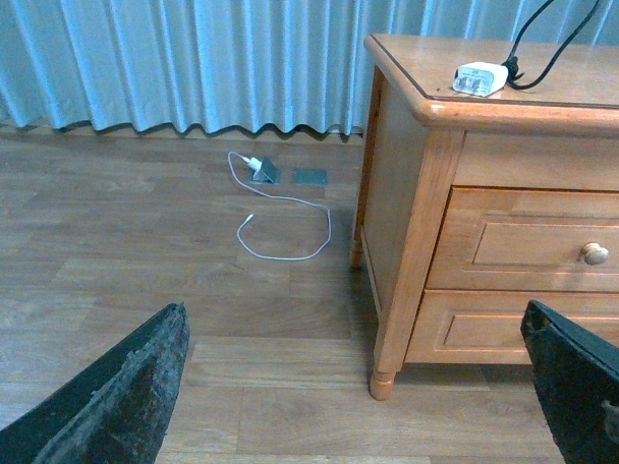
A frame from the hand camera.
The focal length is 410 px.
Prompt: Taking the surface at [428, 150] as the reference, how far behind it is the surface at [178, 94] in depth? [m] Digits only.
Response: 1.17

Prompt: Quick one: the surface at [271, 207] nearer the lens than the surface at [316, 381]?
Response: No.

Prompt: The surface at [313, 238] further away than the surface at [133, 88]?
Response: No.

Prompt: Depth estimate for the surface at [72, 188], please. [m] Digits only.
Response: 1.28

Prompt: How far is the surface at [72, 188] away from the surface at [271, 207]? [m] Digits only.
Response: 0.64

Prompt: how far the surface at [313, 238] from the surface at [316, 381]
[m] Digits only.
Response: 0.45

